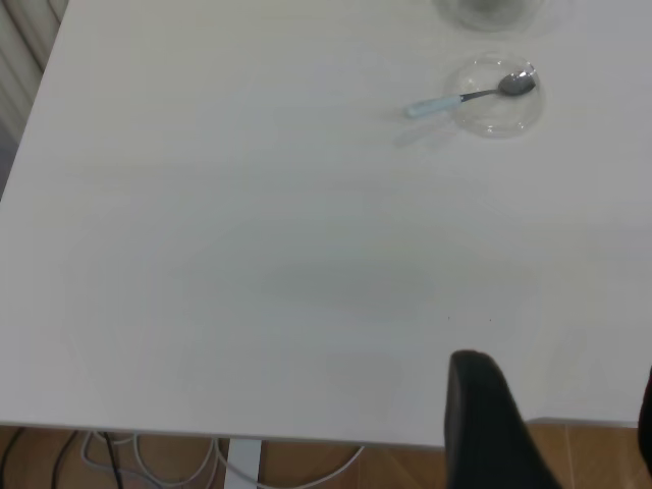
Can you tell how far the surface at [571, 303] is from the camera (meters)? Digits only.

0.486

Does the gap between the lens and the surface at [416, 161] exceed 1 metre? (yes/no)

No

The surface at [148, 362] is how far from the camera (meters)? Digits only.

0.473

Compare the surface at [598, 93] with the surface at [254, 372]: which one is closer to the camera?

surface at [254, 372]

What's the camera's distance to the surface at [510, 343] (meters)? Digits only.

0.473

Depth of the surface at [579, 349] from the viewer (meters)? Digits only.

0.470

